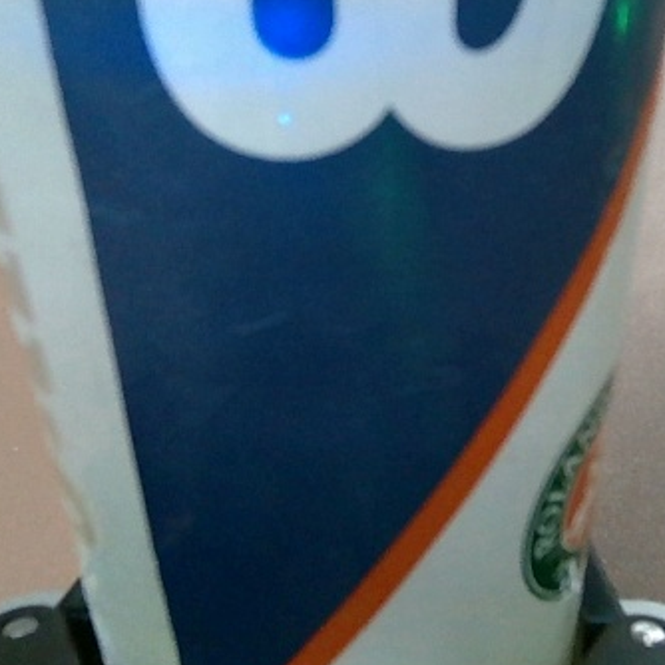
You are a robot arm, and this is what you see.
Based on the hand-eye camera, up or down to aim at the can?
up

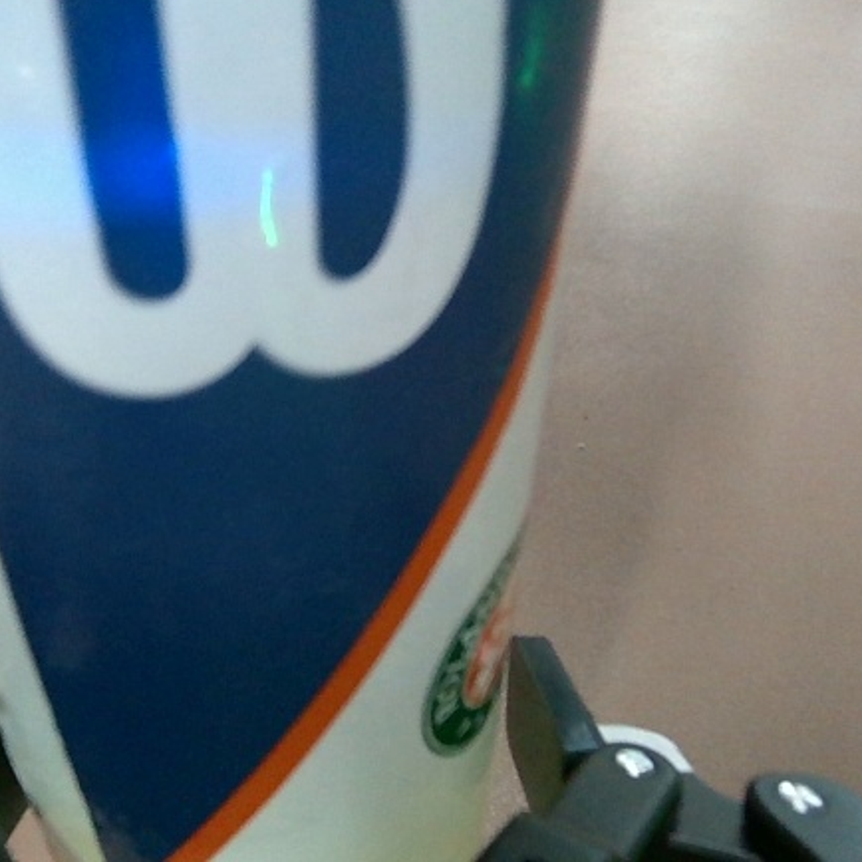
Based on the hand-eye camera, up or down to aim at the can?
up

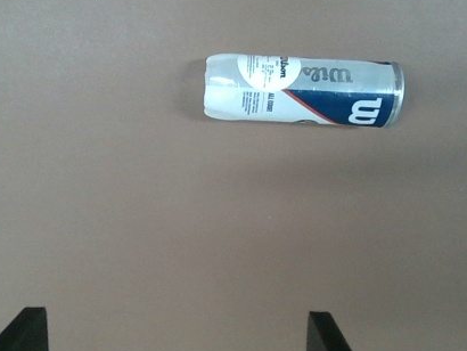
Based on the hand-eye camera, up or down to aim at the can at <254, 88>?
up

